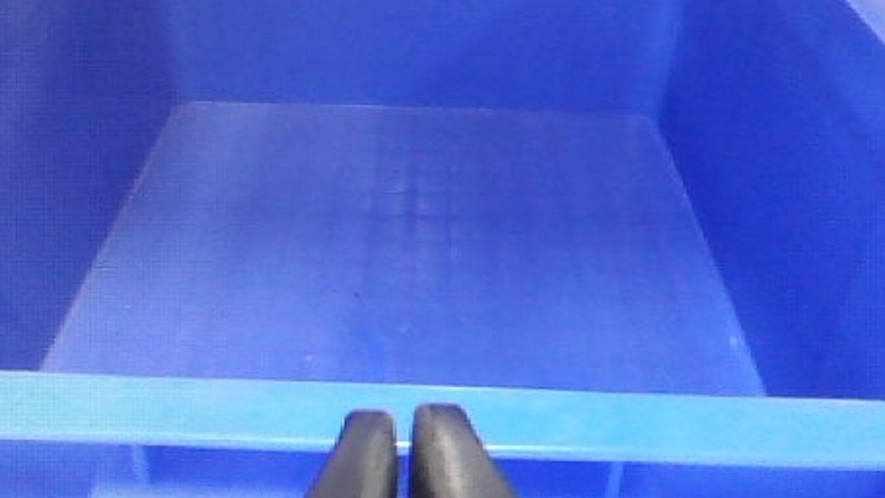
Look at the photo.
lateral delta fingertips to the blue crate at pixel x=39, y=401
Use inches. Left by 2.6in
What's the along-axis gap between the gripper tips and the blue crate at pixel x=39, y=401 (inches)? Approx. 1.9in
